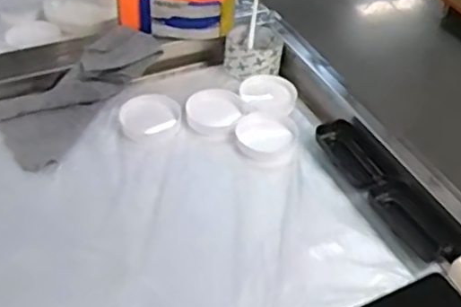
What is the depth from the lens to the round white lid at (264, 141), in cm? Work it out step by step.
Opposite edges: (233, 138), (295, 138)
Actual size across the line of sight ≈ 8.0 cm
Size in the image = 295 - 233 = 62 px
Focal length ≈ 620 px
Distance from the camera = focal length × actual size / size in the image = 620 × 8.0 / 62 = 80.0 cm
